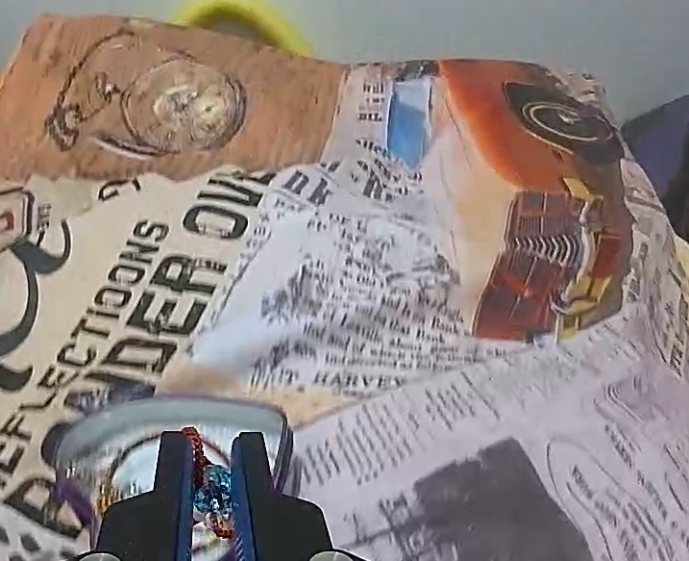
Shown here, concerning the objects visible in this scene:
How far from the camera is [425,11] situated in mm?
1291

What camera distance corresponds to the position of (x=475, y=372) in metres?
0.30

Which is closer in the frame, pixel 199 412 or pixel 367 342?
pixel 199 412

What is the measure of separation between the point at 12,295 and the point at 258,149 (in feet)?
0.98

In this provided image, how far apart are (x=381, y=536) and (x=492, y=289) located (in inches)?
7.36

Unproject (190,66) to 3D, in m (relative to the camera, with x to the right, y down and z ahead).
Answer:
(-0.160, -0.236, 0.609)

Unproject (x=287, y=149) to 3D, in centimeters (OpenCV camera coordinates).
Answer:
(-5.1, -12.4, 55.7)

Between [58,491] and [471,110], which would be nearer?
[58,491]

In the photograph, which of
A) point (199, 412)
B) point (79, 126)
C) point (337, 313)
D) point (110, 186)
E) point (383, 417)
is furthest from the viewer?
point (79, 126)

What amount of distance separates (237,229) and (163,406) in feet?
0.50

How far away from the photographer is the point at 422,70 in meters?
0.78

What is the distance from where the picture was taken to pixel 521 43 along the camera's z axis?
132.4 centimetres

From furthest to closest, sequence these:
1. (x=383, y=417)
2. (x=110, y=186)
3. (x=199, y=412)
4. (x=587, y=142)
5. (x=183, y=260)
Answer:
(x=587, y=142) > (x=110, y=186) > (x=183, y=260) > (x=383, y=417) > (x=199, y=412)

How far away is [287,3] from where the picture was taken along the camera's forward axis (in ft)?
4.24

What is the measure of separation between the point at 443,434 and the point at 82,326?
0.21 m

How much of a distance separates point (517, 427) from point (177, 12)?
134.7 cm

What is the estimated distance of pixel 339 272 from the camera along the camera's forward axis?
1.151 ft

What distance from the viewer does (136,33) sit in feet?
2.09

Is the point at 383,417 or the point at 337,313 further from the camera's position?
the point at 337,313

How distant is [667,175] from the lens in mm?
1194

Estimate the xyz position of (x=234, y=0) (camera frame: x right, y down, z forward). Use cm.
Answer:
(-22.6, -65.7, 127.0)

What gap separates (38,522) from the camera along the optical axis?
220 mm

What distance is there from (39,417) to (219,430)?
0.321 feet
